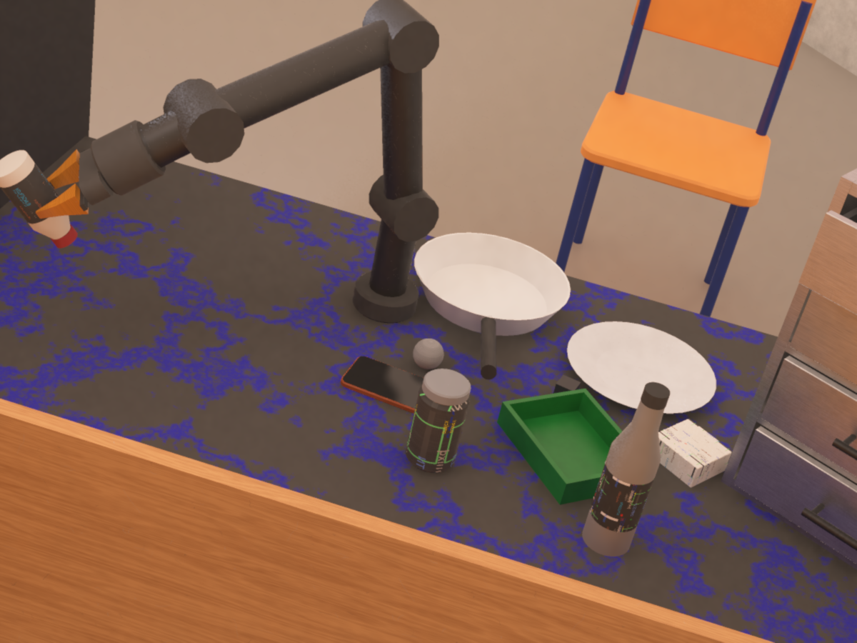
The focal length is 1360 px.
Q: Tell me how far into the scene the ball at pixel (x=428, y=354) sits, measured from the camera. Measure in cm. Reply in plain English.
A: The photo places the ball at pixel (x=428, y=354) at a depth of 186cm.
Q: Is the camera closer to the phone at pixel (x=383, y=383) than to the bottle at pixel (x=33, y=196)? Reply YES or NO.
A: NO
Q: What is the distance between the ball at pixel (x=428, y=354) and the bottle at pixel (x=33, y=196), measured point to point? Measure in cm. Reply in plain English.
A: The segment joining the ball at pixel (x=428, y=354) and the bottle at pixel (x=33, y=196) has a length of 57cm.
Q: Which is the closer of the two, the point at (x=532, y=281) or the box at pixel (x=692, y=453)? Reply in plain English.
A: Of the point at (x=532, y=281) and the box at pixel (x=692, y=453), the lower depth value goes to the box at pixel (x=692, y=453).
